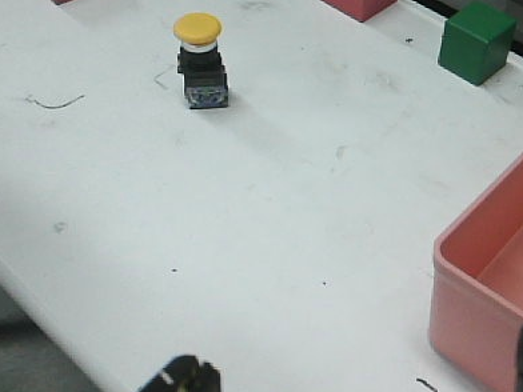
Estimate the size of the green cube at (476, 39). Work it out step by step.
Real size ≈ 6.8 cm
Edge pixels: (459, 75), (493, 7)
Apparent size = √((493 - 459)² + (75 - 7)²) = 76 px
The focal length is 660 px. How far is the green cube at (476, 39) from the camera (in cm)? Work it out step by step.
Distance from the camera = focal length × real size / apparent size = 660 × 6.8 / 76 = 59.1 cm
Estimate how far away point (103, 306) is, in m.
0.447
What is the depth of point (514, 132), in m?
0.580
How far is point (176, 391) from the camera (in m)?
0.096
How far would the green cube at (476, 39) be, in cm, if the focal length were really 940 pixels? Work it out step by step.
Distance from the camera = focal length × real size / apparent size = 940 × 6.8 / 76 = 84.1 cm
